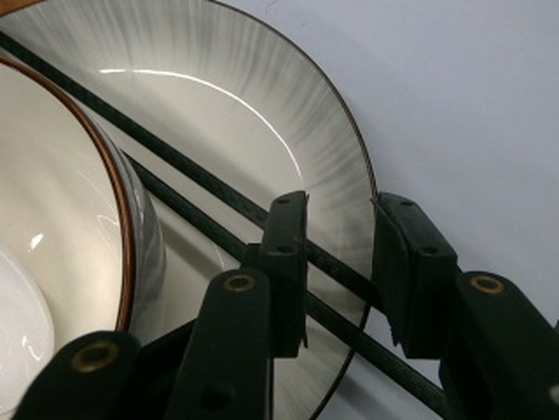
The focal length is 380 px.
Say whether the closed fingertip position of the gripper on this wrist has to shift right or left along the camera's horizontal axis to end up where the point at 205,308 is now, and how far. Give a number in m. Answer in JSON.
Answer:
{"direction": "left", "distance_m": 0.030}

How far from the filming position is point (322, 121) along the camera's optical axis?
0.437 ft

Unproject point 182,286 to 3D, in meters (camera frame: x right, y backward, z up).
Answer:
(-0.035, -0.140, -0.027)

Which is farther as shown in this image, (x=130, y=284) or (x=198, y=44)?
(x=198, y=44)

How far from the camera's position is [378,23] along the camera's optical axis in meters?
0.170

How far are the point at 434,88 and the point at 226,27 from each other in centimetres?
9.0

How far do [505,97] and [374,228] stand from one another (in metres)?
0.107

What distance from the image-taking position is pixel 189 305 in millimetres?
138

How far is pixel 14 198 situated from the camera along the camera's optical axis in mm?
132

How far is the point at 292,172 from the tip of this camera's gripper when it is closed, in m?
0.039

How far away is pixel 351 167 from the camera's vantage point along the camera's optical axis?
12.6cm

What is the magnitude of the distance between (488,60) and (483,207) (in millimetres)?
68

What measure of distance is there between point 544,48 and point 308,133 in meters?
0.120

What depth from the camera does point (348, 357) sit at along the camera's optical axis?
97 millimetres

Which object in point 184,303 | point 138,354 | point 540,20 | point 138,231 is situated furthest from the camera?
point 540,20

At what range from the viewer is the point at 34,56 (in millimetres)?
153

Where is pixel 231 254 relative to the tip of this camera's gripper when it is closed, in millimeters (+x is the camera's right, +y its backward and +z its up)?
(-35, -28, -10)

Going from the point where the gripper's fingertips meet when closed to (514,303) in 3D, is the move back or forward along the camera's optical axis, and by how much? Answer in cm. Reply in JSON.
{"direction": "back", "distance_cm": 5.0}

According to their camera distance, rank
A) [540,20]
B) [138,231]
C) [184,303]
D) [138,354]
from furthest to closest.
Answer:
[540,20], [184,303], [138,231], [138,354]

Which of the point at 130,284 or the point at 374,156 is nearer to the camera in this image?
the point at 130,284

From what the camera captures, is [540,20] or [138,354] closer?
[138,354]

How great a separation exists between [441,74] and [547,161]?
0.058 metres

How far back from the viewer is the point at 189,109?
6.03 inches

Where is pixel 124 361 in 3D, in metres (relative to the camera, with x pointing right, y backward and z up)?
(-0.023, -0.057, -0.022)

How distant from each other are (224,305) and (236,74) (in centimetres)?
10.8

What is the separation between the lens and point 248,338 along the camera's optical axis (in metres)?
0.058

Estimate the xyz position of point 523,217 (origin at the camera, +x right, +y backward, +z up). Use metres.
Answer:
(0.098, -0.145, -0.003)
